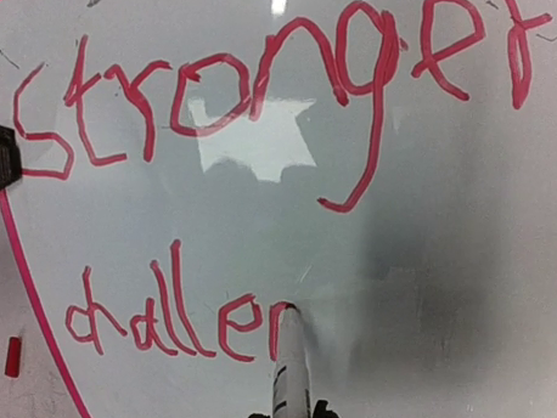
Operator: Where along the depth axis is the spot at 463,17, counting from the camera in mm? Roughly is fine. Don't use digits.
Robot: one hundred seven millimetres
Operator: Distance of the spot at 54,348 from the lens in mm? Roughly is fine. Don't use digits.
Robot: one hundred seventy-five millimetres
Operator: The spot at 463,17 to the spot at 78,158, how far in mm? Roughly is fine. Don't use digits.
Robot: one hundred thirty-nine millimetres
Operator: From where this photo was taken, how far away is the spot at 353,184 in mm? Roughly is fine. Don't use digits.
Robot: one hundred twenty-eight millimetres
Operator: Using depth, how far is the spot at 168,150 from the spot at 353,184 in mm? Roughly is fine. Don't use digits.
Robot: sixty-one millimetres
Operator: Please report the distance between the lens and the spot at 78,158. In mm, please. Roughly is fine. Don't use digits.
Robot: one hundred forty-two millimetres
